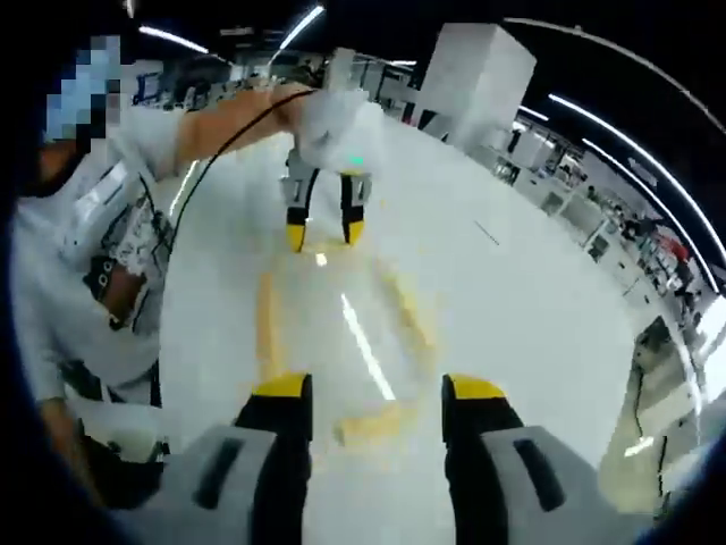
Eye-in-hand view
which farther point (419,143) vs point (570,239): Point (419,143).
farther object (point (518,153) | point (339,436)): Point (518,153).
camera-to-point (346,189) distance: 10 inches.
3D distance between point (518,153) and point (346,189): 106 inches.
